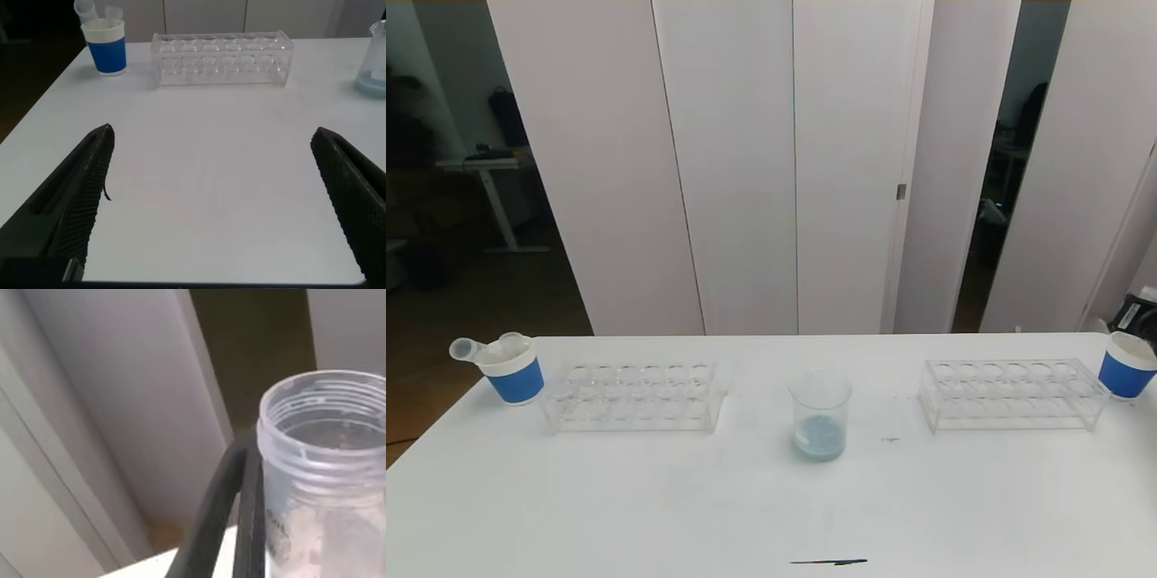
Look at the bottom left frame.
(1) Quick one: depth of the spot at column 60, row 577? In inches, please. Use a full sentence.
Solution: Looking through the camera, the spot at column 60, row 577 is about 42.6 in away.
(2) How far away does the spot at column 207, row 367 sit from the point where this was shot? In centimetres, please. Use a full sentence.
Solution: The depth of the spot at column 207, row 367 is 89.5 cm.
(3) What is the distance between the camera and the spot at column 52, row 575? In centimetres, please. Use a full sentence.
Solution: The z-distance from the camera to the spot at column 52, row 575 is 109.7 cm.
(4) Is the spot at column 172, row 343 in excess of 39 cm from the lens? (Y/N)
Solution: Y.
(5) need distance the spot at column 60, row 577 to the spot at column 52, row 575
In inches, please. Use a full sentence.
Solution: The vector from the spot at column 60, row 577 to the spot at column 52, row 575 has a length of 0.9 in.
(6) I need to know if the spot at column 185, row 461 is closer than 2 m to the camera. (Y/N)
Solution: Y.
